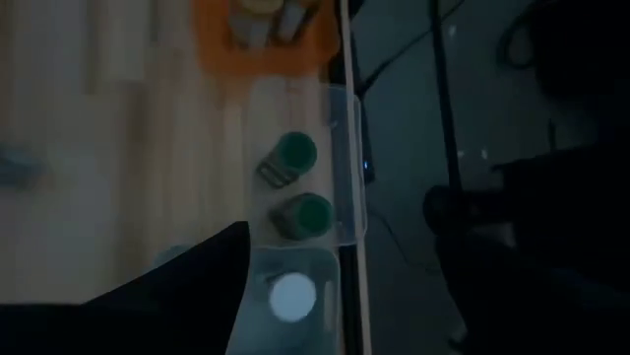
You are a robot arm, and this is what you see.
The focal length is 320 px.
<question>If the green-lidded jar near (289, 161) is the target, is a leftward correction in the camera view the wrong move?
Options: no | yes</question>
<answer>no</answer>
<question>Would nudging the green-lidded jar a little to the right in the camera's view make the gap between the green-lidded jar and the gripper smaller or larger?
Options: larger | smaller</question>
<answer>smaller</answer>
